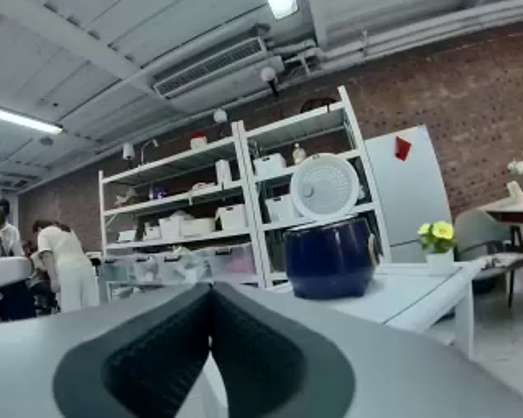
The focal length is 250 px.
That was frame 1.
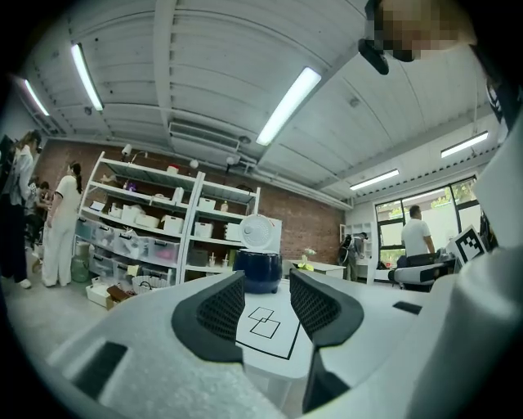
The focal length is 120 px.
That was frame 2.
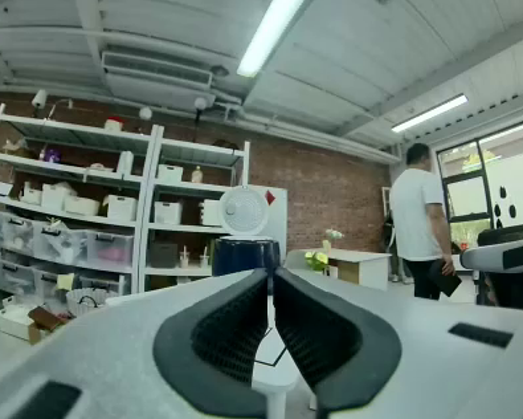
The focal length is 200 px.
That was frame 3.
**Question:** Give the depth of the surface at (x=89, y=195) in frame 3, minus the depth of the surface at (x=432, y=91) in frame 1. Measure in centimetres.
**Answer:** -30

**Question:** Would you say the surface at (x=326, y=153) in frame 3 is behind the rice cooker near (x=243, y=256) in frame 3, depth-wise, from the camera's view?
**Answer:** Yes.

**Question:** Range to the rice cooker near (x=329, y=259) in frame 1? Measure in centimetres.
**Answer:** 70

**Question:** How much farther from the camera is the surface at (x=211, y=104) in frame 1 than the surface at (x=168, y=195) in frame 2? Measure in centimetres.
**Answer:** 78

